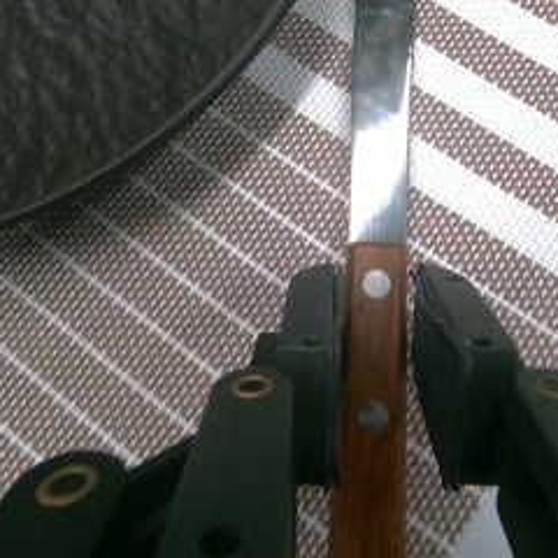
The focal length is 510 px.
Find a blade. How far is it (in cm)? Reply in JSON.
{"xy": [387, 215], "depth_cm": 10.1}
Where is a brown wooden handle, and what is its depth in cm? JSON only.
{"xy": [368, 494], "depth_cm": 8.8}
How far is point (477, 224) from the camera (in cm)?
12.0
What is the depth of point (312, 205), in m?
0.12
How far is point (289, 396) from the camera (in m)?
0.07
